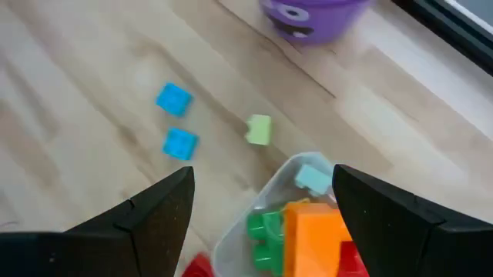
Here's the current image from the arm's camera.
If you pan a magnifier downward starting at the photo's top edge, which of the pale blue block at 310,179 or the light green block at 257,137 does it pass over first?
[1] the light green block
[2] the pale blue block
1

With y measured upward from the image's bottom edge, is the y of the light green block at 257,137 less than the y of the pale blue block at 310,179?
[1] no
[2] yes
1

